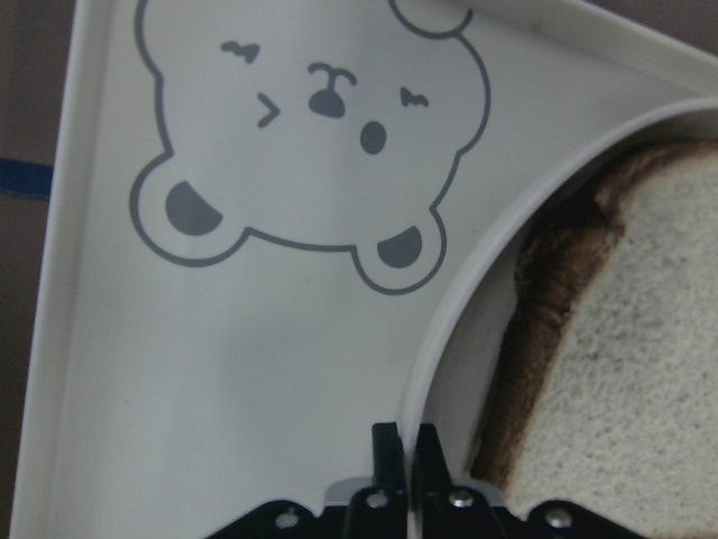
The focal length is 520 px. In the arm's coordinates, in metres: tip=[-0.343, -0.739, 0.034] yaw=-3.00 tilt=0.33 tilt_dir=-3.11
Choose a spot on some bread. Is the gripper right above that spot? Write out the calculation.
Bread: at (601, 414)
Where the gripper would land: (365, 414)
Offset right in the image ≈ 0.068 m
Offset up in the image ≈ 0.007 m
Image right, in the arm's axes = (cos(yaw), sin(yaw)) = (cos(-3.00), sin(-3.00)) = (-0.990, -0.141)
Image up, in the arm's axes = (-sin(yaw), cos(yaw)) = (0.141, -0.990)
Move = offset right * image right + offset up * image up = 0.068 * (-0.990, -0.141) + 0.007 * (0.141, -0.990) = (-0.066, -0.017) m
Goal = tip + move = (-0.343, -0.739) + (-0.066, -0.017) = (-0.409, -0.756) m
Length of the move = sqrt((-0.066)^2 + (-0.017)^2) = 0.068 m
Lined up (within 0.02 m)? 0.068 >= 0.02, so no
